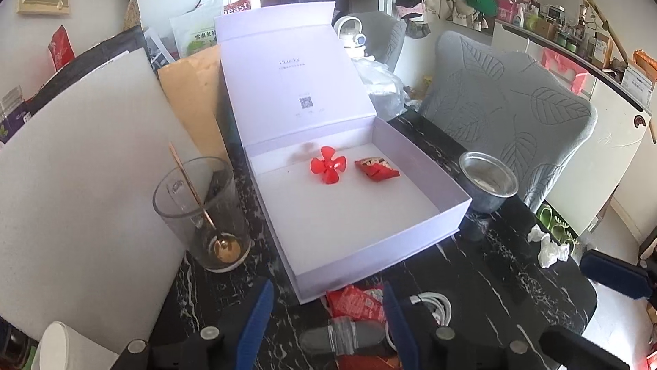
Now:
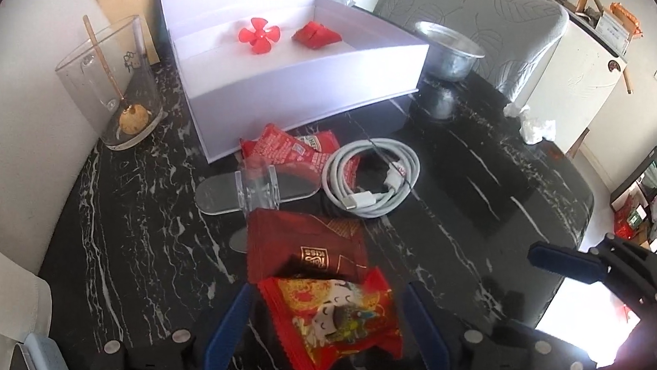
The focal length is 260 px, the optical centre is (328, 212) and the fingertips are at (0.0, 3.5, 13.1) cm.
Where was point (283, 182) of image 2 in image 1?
[359, 331]
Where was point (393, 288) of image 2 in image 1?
out of view
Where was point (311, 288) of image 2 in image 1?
out of view
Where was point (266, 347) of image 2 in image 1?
out of view
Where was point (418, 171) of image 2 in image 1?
[450, 316]
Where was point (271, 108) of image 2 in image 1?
[350, 271]
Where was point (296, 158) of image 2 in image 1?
[368, 313]
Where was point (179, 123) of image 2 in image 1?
[267, 257]
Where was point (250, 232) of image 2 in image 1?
out of view
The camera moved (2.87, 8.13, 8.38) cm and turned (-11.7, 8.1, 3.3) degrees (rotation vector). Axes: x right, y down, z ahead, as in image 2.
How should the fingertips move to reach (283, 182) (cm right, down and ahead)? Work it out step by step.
Match in image 1: (359, 331)
Lens distortion: too large to triangulate
Estimated depth ~ 15.4 cm
Right of the camera = (x - centre x) * depth / focal length = (283 - 328) * 15.4 / 260 = -2.7 cm
Down from the camera = (y - centre y) * depth / focal length = (182 - 212) * 15.4 / 260 = -1.8 cm
Offset = (right, down, depth) - fingertips = (-2.7, -1.8, 15.4) - (0.0, 3.5, 13.1) = (-2.7, -5.3, 2.3) cm
Between the fingers? no
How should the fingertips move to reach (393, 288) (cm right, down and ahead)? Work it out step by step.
Match in image 1: out of view, so can't triangulate
Estimated depth ~ 14.4 cm
Right of the camera ~ 3.8 cm
Down from the camera ~ 4.5 cm
Offset = (right, down, depth) - fingertips = (3.8, 4.5, 14.4) - (0.0, 3.5, 13.1) = (3.8, 1.0, 1.3) cm
Between the fingers? maybe
